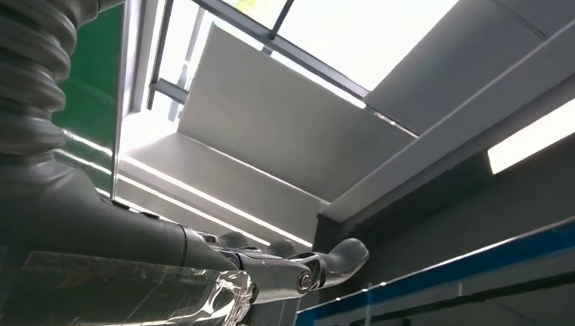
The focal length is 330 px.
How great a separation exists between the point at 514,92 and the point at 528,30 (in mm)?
438

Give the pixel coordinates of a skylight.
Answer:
(373, 20)

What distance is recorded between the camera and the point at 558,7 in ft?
6.53

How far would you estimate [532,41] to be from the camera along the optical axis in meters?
2.16

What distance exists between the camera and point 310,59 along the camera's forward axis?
2736 millimetres

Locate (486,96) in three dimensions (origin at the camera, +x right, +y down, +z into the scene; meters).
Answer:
(1.494, -0.498, 2.444)

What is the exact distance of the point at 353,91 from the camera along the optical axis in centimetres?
279.9

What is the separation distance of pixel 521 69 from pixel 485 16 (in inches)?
18.55

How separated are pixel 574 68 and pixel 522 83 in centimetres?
28.3

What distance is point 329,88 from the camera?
2.81 meters

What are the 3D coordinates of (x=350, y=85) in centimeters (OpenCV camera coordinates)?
(53.7, -66.0, 280.4)

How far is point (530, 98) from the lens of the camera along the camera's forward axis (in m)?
2.39

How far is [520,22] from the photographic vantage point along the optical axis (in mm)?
2096

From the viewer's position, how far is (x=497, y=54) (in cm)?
227.6

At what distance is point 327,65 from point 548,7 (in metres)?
1.49
